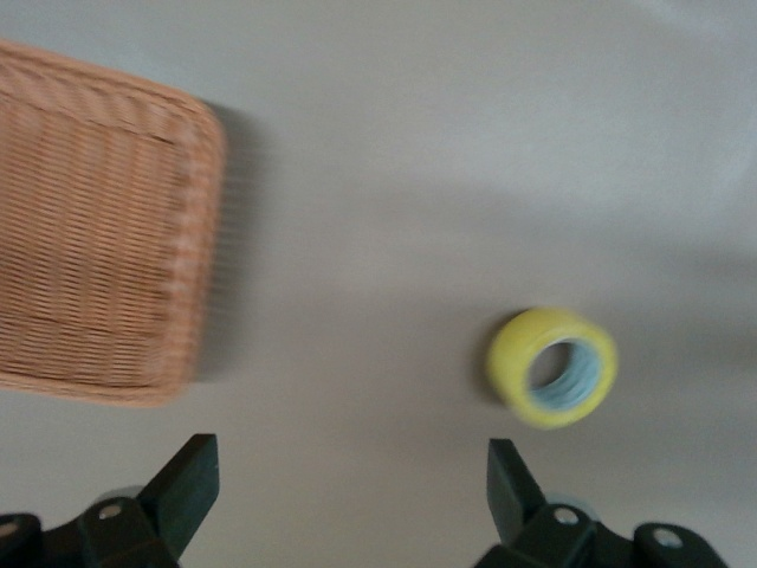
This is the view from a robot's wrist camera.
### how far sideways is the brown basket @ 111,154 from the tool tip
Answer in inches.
8.1 in left or so.

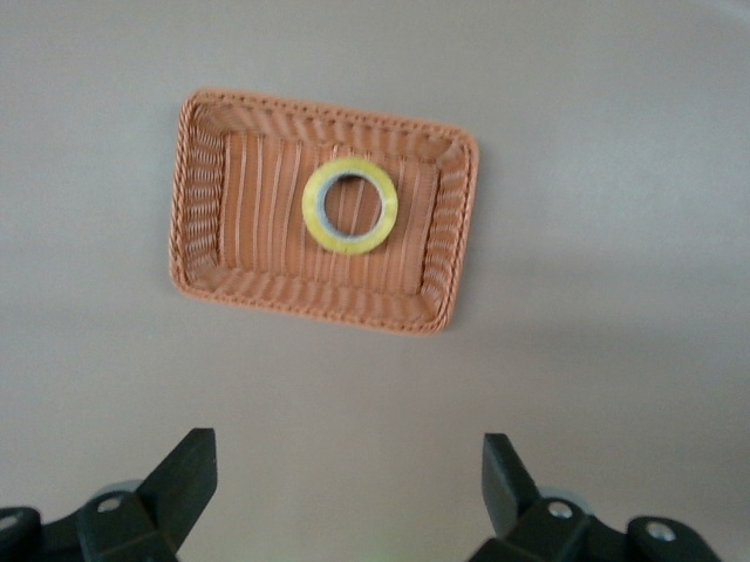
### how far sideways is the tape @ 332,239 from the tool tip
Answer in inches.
1.8 in left or so.

